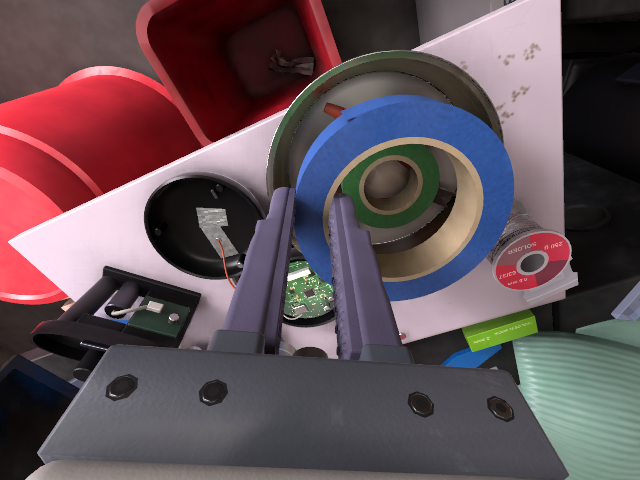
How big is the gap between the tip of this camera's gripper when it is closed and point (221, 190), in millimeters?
93

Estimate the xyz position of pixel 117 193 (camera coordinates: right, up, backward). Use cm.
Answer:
(-15.9, 3.7, -24.7)

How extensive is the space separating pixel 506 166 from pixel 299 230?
0.10 meters

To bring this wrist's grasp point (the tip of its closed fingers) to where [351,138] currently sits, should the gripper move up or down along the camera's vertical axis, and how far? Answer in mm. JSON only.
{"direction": "up", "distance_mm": 27}

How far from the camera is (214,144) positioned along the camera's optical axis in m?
0.23

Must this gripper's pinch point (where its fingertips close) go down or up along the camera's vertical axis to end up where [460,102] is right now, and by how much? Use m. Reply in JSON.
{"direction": "up", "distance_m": 0.067}

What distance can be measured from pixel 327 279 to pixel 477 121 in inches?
4.25

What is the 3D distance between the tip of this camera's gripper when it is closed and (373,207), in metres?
0.06

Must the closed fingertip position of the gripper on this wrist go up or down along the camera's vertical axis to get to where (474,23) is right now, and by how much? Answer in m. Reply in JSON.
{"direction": "up", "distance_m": 0.114}

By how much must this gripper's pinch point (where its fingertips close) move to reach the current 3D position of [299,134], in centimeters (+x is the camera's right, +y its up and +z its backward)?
(-1.0, 5.3, -4.6)

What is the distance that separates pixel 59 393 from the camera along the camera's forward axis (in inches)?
12.34

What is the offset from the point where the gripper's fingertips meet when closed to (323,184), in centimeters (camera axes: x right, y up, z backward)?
(0.6, 0.8, 1.6)

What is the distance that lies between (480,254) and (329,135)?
0.349 ft

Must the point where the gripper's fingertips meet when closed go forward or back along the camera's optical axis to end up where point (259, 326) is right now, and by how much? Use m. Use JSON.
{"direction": "back", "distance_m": 0.087}

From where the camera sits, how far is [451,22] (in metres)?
0.56

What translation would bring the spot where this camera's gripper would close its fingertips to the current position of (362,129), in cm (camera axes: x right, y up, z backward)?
(2.3, 3.0, 2.8)

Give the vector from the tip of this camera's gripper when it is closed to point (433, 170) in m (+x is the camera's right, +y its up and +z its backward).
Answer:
(0.075, 0.025, -0.030)

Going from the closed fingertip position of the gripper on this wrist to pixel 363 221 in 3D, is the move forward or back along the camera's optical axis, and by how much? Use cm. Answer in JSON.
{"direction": "forward", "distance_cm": 4.8}

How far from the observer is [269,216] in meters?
0.13

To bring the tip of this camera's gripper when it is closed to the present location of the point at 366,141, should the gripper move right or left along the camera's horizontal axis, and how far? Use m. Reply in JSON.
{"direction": "right", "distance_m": 0.025}
